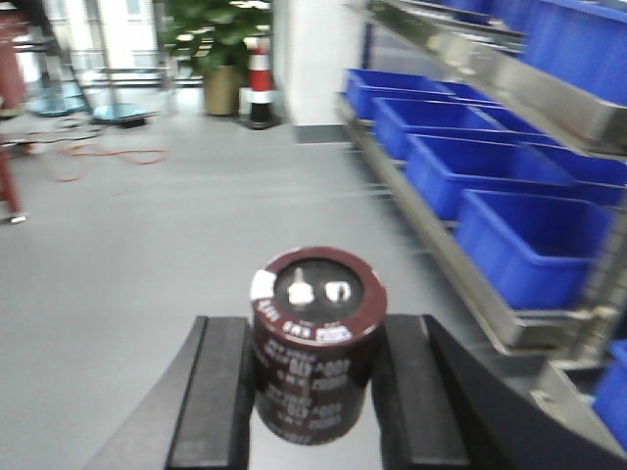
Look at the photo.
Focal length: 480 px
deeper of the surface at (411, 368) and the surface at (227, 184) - the surface at (227, 184)
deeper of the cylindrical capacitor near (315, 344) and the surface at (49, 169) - the surface at (49, 169)
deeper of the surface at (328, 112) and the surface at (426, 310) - the surface at (328, 112)
